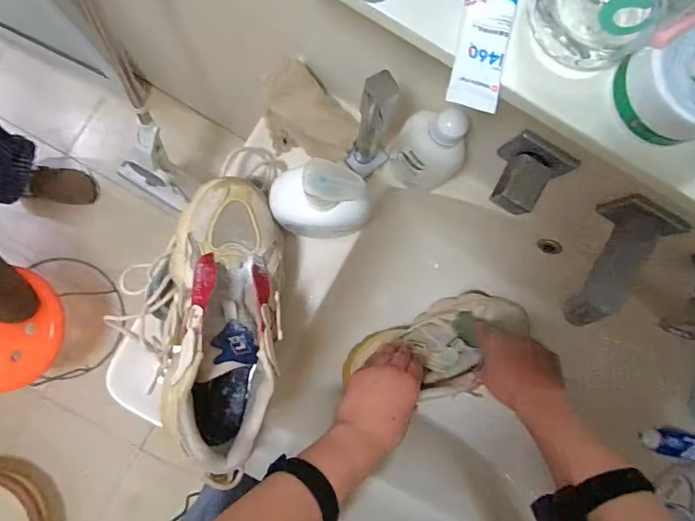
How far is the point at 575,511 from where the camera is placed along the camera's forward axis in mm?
365

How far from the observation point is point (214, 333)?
0.43 metres

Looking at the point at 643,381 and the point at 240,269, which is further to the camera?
the point at 643,381

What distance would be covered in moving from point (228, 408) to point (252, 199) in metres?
0.22

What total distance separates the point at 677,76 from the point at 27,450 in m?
1.58

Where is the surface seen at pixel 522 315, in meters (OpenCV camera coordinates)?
(0.260, 0.081, 0.660)

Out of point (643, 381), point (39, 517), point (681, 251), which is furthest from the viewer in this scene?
point (39, 517)

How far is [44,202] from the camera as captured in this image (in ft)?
3.95

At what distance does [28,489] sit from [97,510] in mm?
186

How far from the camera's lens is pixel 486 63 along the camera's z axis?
270 millimetres

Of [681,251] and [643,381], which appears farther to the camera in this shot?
[643,381]

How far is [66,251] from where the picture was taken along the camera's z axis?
126.3 centimetres

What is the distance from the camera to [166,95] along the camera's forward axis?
127.7 cm

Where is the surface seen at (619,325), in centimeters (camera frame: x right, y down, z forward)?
(35.0, 8.4, 57.1)

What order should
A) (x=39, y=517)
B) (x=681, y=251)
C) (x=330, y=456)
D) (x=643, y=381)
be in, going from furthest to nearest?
1. (x=39, y=517)
2. (x=643, y=381)
3. (x=681, y=251)
4. (x=330, y=456)

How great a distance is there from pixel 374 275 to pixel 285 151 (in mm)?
210

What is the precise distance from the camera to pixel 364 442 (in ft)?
1.42

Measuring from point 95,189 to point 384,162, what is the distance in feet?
3.37

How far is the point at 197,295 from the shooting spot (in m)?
0.41

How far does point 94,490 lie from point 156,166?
3.149ft

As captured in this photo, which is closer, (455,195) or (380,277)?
(455,195)

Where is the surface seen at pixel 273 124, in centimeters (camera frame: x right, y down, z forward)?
(-8.9, -16.2, 53.0)

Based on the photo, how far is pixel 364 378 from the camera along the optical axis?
0.50 m
